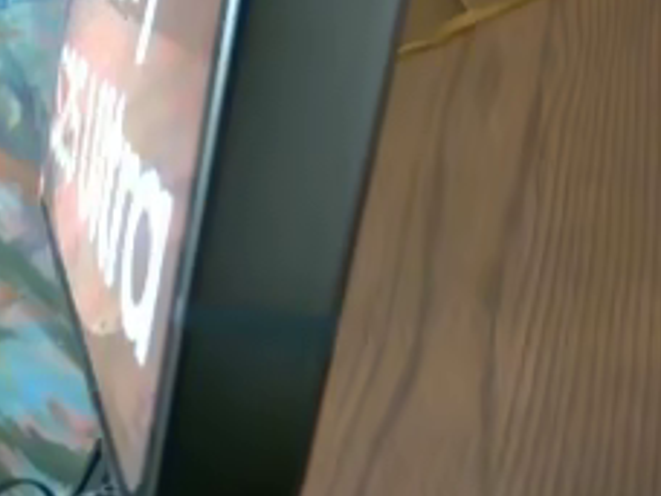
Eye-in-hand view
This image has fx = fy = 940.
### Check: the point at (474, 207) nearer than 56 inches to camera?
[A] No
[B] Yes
[B]

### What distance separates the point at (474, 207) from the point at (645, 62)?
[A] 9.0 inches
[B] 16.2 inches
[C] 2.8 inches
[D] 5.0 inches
[D]

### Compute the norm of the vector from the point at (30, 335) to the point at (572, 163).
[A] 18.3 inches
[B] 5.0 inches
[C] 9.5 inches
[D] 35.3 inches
[D]

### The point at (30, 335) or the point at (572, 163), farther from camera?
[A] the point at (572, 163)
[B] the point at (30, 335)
[B]

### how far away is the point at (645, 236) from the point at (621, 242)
0.4 inches

